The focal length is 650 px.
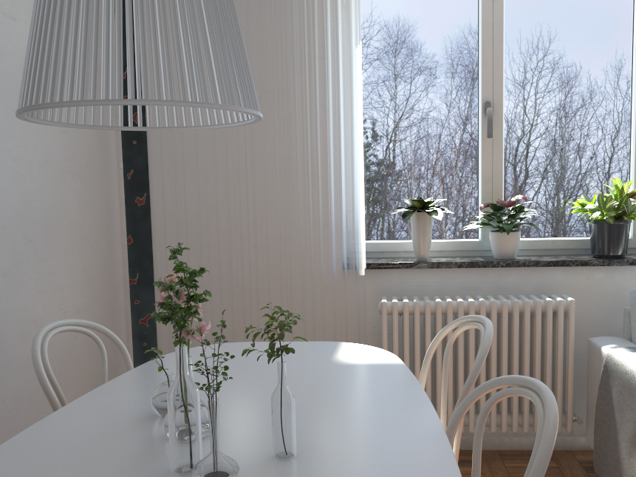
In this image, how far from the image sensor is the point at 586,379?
3115 mm

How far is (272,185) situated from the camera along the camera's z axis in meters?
3.11

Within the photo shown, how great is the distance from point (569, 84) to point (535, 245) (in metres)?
0.82

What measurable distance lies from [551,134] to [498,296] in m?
0.90

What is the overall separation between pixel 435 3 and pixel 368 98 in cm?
57

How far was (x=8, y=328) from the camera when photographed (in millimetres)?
2273

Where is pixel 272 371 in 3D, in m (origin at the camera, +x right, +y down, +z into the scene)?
(-0.13, 0.38, 1.86)

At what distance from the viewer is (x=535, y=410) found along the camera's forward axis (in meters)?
2.93

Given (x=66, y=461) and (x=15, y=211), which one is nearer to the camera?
(x=66, y=461)

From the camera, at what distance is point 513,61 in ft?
10.8

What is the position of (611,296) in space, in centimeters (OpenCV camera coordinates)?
(141, 27, 308)

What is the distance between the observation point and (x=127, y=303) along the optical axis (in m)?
3.30

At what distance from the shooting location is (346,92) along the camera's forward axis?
3038 mm

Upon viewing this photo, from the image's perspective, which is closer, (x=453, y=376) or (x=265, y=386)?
(x=265, y=386)

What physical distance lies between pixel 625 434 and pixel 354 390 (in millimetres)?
1328

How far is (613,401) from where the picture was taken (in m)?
2.53

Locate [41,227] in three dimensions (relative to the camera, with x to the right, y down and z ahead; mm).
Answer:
(-1044, -41, 2517)

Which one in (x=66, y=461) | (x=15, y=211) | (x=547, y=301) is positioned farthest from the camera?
(x=547, y=301)

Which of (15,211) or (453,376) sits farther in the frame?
(453,376)

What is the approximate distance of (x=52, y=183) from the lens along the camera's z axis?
2.60m

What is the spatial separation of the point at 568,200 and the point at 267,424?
242cm

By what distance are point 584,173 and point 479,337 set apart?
105cm

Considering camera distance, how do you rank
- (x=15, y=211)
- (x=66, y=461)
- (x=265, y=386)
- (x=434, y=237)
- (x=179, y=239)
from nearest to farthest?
1. (x=66, y=461)
2. (x=265, y=386)
3. (x=15, y=211)
4. (x=179, y=239)
5. (x=434, y=237)
